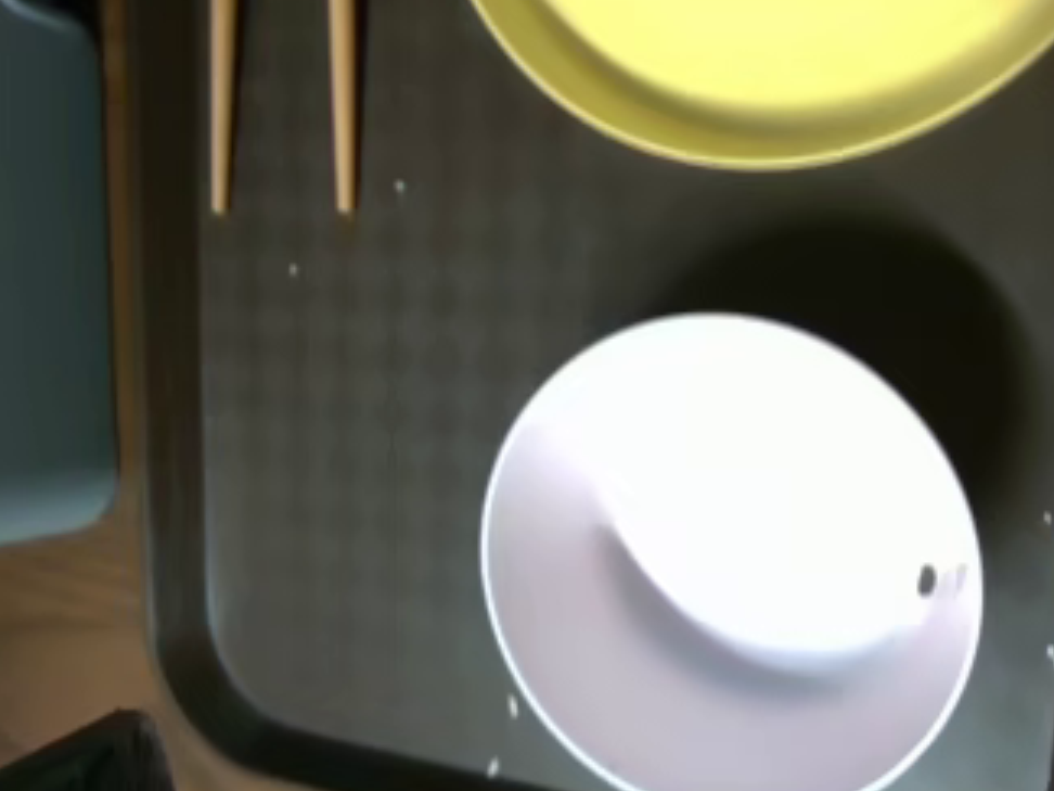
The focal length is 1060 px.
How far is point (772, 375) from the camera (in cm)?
27.0
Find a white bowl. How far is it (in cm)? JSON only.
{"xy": [733, 561], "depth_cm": 28.8}
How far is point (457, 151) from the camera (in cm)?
30.1
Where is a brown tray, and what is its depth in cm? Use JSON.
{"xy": [356, 343], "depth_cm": 32.3}
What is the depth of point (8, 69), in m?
0.317
